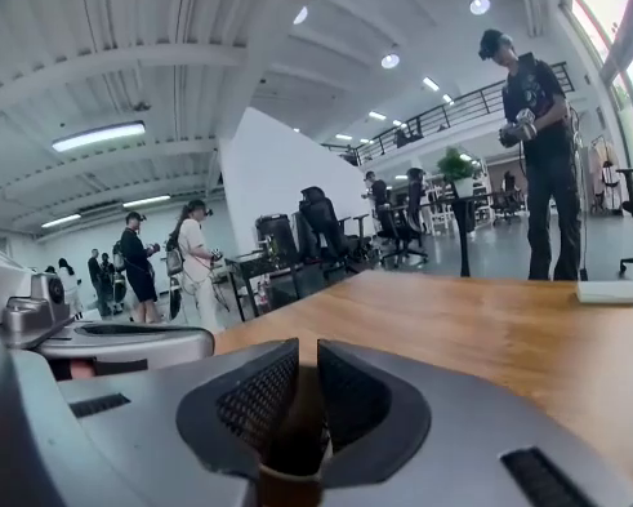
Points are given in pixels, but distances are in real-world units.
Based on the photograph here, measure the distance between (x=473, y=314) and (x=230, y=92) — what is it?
8.820ft

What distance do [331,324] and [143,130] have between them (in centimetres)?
268.2

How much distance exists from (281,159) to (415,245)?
9.895ft

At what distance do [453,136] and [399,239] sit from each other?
449.3 cm

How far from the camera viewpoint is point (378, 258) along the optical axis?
9.697ft

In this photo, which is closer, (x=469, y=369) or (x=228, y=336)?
(x=469, y=369)

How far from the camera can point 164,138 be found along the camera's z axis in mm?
2214

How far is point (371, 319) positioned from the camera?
1.597 ft

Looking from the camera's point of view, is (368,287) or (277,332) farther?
(368,287)

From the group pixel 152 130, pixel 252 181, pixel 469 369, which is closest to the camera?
pixel 469 369

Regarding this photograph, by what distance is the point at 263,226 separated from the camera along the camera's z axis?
10.280 ft

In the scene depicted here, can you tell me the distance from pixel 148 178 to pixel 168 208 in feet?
3.55

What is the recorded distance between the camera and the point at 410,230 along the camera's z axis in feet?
7.21

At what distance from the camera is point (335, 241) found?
2.04 m

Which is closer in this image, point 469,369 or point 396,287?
point 469,369

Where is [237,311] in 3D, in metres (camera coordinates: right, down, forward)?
(-1.149, 0.859, 2.675)

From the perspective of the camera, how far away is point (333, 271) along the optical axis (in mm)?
2429

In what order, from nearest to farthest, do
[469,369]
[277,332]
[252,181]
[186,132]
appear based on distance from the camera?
[469,369] < [277,332] < [186,132] < [252,181]

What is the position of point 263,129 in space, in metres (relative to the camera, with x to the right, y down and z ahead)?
(-1.044, -2.469, 3.392)

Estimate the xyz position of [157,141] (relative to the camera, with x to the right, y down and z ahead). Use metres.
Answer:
(-2.427, -1.713, 2.202)

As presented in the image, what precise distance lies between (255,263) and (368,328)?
1.23 meters

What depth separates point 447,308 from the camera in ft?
1.40

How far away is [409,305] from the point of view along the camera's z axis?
1.657 ft
